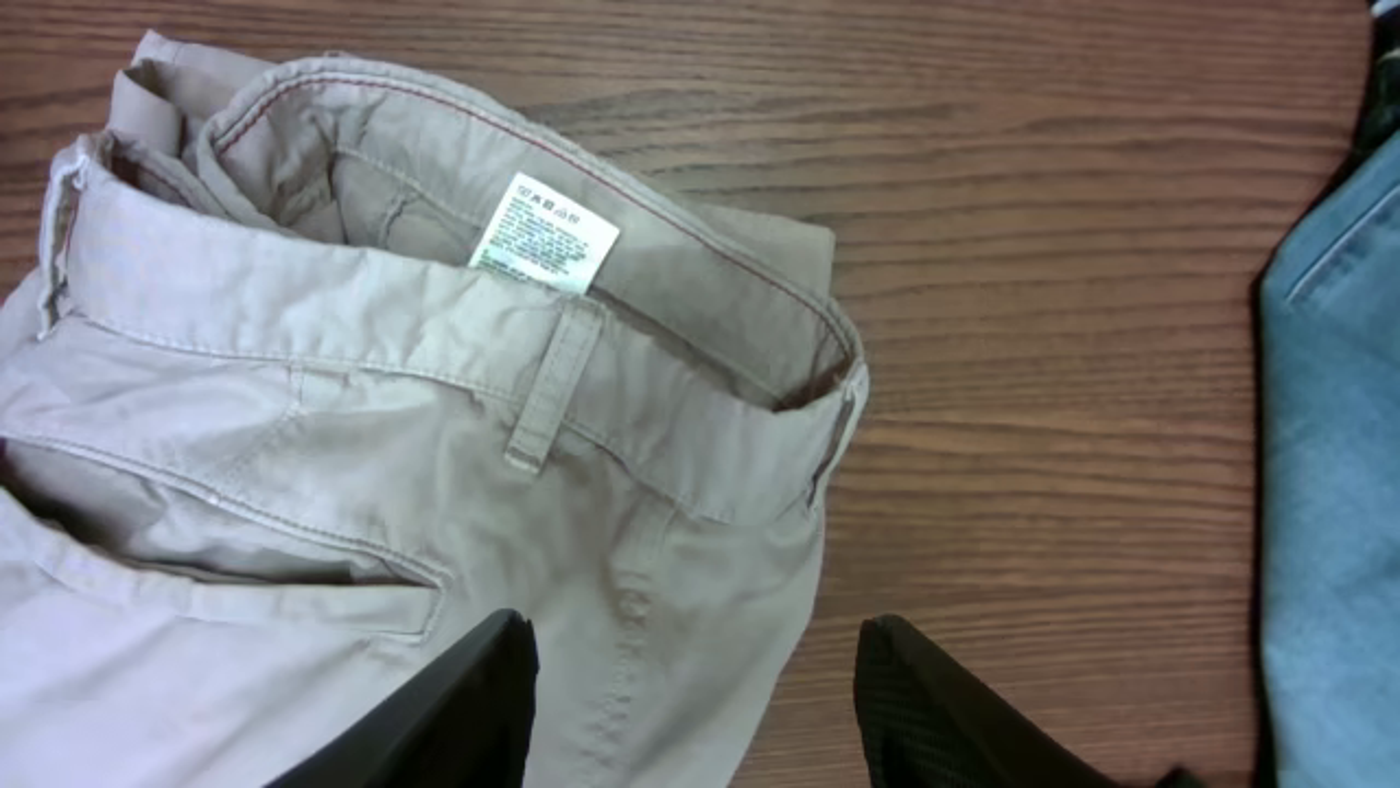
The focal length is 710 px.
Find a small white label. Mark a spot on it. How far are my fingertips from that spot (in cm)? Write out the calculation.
Where the fingertips would meet: pixel (692, 652), depth ≈ 9.5 cm
Small white label: pixel (547, 239), depth ≈ 23.8 cm
Ahead = object depth − fingertip depth = 23.8 − 9.5 = 14.3 cm
Right of the fingertips ≈ -4.9 cm
Down from the fingertips ≈ -8.6 cm
Total distance = √(ahead² + right² + down²) = √(14.3² + (-4.9)² + (-8.6)²) = 17.4 cm
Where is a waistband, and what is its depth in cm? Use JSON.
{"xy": [202, 283], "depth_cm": 20.3}
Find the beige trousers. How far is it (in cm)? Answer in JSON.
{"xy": [357, 441], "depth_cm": 21.6}
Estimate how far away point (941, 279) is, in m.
0.274
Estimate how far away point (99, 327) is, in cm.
20.5
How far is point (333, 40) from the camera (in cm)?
24.2
